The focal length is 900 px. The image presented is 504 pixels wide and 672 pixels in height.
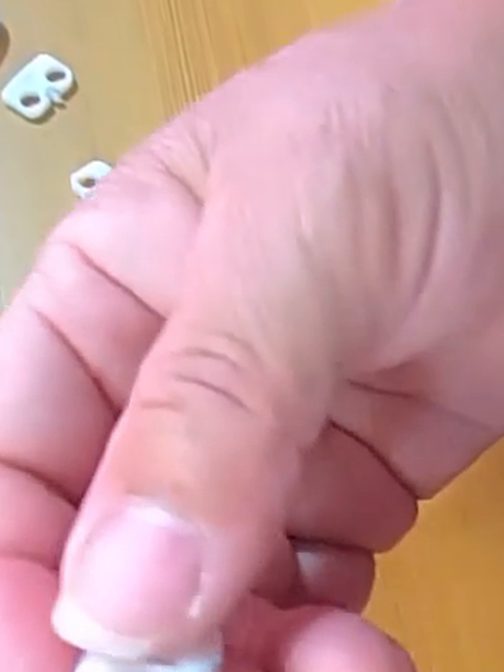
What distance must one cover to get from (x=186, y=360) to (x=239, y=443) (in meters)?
0.011

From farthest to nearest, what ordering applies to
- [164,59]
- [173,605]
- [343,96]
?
[164,59] > [343,96] > [173,605]

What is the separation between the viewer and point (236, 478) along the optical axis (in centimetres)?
9.5

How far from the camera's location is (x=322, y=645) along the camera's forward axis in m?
0.101

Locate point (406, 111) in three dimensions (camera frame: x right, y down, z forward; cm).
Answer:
(1.9, -2.7, 11.0)

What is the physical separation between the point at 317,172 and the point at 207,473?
3.7cm

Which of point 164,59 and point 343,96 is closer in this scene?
point 343,96

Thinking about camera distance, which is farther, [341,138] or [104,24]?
[104,24]

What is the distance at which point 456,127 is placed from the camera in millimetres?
110

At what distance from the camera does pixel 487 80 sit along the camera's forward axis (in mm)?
115

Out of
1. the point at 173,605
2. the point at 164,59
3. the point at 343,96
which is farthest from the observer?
the point at 164,59

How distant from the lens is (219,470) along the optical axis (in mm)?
95

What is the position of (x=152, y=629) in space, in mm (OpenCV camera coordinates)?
(-10, 30, 91)

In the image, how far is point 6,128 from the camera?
0.791 feet

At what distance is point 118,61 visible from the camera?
258mm

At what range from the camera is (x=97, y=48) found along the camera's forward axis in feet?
0.851

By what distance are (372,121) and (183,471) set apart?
4.7cm

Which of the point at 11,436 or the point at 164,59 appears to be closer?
the point at 11,436

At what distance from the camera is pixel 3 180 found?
23.4cm

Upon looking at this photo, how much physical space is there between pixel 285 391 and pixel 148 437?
16mm

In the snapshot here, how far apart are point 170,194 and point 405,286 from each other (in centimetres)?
3.6

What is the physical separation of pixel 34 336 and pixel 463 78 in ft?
0.209

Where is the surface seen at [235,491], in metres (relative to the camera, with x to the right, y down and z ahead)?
(-0.002, 0.017, 0.095)
